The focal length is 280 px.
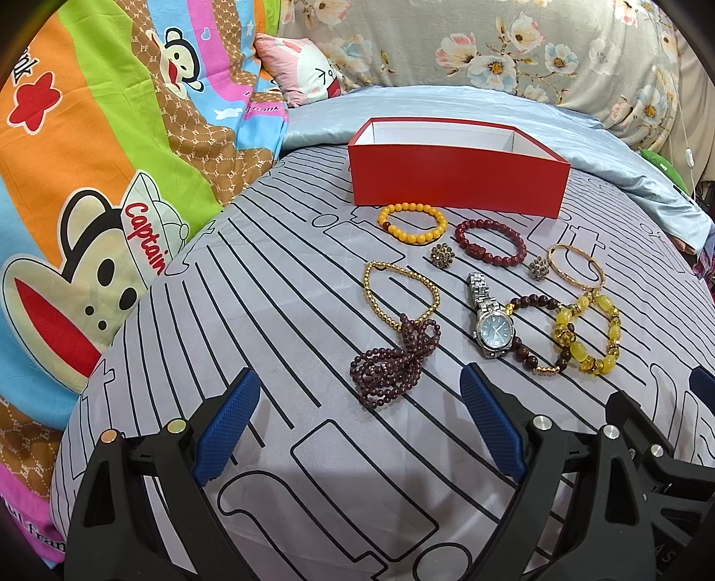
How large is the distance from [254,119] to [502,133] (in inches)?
19.00

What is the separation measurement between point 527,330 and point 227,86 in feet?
2.503

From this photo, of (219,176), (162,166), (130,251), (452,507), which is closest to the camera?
(452,507)

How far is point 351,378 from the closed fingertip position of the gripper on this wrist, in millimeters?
18

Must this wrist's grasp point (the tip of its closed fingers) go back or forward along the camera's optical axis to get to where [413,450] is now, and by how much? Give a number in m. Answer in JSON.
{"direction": "back", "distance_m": 0.020}

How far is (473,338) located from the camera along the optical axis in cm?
15.3

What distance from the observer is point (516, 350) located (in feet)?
0.454

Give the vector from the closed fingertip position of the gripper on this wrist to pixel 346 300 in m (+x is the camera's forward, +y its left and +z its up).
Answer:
(0.054, 0.008, 0.028)

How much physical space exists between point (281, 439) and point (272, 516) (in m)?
0.042

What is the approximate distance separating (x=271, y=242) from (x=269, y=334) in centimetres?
10.4

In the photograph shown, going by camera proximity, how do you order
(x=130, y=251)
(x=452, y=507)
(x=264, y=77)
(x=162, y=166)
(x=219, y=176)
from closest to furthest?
(x=452, y=507), (x=130, y=251), (x=162, y=166), (x=219, y=176), (x=264, y=77)

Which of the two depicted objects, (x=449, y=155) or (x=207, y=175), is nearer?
(x=449, y=155)

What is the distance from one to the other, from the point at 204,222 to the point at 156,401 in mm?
236

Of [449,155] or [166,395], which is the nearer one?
[166,395]

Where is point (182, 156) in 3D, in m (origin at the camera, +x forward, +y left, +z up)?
(0.320, 0.268, 0.205)

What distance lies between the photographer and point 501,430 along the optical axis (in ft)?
0.236

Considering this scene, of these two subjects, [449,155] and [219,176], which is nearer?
[449,155]

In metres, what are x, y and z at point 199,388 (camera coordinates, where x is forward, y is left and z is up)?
(0.141, 0.097, -0.060)

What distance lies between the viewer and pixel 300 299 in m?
0.188

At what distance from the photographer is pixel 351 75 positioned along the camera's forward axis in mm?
935

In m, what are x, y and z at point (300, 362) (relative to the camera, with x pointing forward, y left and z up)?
(0.153, 0.033, -0.041)

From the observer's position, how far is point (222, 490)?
0.098 meters

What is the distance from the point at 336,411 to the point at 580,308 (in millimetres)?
176

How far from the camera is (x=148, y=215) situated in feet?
0.709

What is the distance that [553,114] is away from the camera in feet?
2.370

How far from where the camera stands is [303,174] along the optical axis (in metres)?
0.358

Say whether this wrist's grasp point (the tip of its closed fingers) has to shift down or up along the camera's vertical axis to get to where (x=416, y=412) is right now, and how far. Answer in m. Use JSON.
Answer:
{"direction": "down", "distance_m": 0.026}
